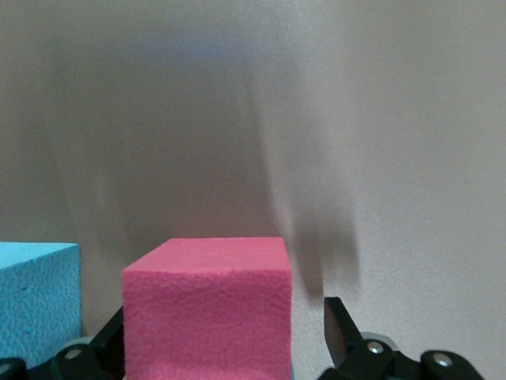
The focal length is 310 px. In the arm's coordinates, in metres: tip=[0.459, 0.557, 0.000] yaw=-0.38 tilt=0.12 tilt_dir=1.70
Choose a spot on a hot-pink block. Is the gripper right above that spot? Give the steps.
Hot-pink block: pixel (207, 309)
Where the gripper would land: (234, 302)
Gap right in the image ~ -0.002 m
Gap up in the image ~ 0.021 m, after correcting for the viewing angle (in raw pixels, the point is below the landing spot)
Image right, in the arm's axes = (cos(yaw), sin(yaw)) = (cos(-0.38), sin(-0.38)) = (0.929, -0.371)
Image up, in the arm's axes = (-sin(yaw), cos(yaw)) = (0.371, 0.929)
Move = gap right * image right + gap up * image up = -0.002 * (0.929, -0.371) + 0.021 * (0.371, 0.929) = (0.006, 0.020) m
Target = tip + move = (0.459, 0.557) + (0.006, 0.020) = (0.465, 0.577) m
Distance to move = sqrt(0.006**2 + 0.020**2) = 0.021 m
Lined up (within 0.02 m)? 0.021 >= 0.02, so no
